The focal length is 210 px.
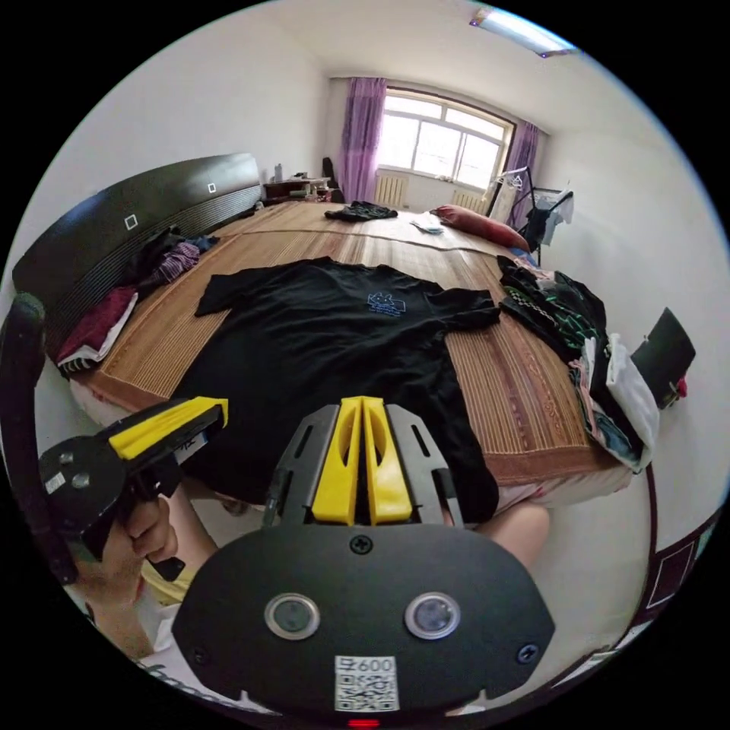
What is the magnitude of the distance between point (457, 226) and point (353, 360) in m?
1.62

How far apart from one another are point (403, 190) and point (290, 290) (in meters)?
4.81

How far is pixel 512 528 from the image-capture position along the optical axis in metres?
0.33

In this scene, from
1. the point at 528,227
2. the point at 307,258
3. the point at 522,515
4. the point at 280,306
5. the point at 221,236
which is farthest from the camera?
the point at 528,227

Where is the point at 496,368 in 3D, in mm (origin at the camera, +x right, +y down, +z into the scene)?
(386, -17, 567)

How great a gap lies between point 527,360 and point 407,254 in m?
0.78

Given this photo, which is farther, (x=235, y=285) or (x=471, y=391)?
(x=235, y=285)

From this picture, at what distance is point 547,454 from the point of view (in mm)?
385

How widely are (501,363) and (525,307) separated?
0.40 meters

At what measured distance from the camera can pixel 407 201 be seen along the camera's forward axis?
376.2cm

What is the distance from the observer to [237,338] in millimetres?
551

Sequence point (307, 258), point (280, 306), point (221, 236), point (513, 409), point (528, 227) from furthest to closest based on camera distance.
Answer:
point (528, 227) → point (221, 236) → point (307, 258) → point (280, 306) → point (513, 409)

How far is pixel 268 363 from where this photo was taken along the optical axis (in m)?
0.51

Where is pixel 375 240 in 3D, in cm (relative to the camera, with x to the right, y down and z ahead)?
(5.4, -74.6, 107.6)

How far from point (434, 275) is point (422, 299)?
0.23 m

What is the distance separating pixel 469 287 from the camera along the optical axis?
32.84 inches

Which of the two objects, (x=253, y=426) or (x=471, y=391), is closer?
(x=253, y=426)

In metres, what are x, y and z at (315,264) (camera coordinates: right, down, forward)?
(-0.207, -0.456, 0.818)

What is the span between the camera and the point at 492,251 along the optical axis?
1.18 meters

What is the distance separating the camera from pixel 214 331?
56.6 centimetres

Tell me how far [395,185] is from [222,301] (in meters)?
4.93

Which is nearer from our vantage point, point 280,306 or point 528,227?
point 280,306

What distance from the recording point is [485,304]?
0.72 m
